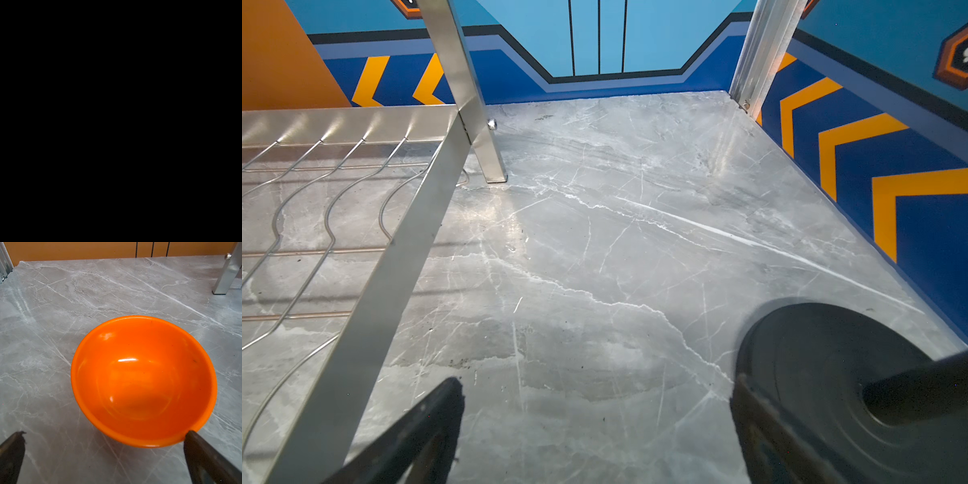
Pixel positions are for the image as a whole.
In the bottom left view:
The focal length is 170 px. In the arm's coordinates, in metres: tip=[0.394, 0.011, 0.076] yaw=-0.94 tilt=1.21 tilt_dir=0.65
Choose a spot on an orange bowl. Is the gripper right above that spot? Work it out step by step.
Orange bowl: at (142, 380)
Spot straight below the gripper: (108, 462)
Offset right in the picture ~ 0.034 m
Offset up in the picture ~ 0.058 m
Picture right, in the arm's axes = (cos(yaw), sin(yaw)) = (cos(-0.94), sin(-0.94)) = (0.590, -0.808)
Picture up, in the arm's axes = (-sin(yaw), cos(yaw)) = (0.808, 0.590)
Move = offset right * picture right + offset up * picture up = 0.034 * (0.590, -0.808) + 0.058 * (0.808, 0.590) = (0.067, 0.007) m
New position = tip + move = (0.394, 0.011) + (0.067, 0.007) = (0.461, 0.018) m
Distance to move = sqrt(0.067**2 + 0.007**2) = 0.067 m
Lined up (within 0.02 m)? 0.067 >= 0.02, so no
